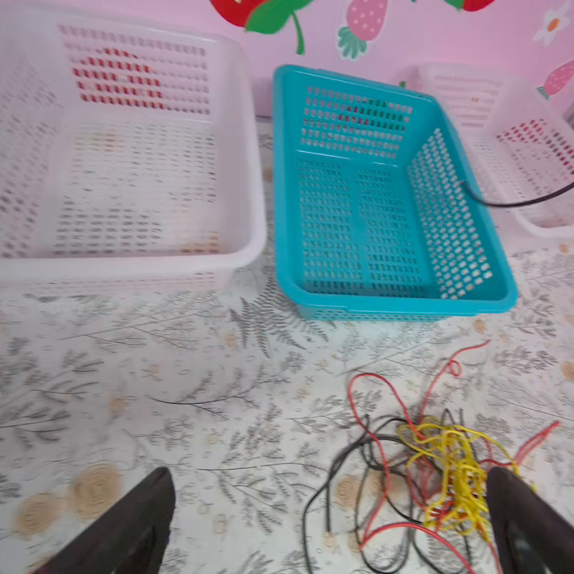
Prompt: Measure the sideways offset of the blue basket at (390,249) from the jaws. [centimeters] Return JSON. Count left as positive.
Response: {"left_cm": -8.9}

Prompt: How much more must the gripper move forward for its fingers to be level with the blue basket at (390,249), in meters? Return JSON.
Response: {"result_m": 0.393}

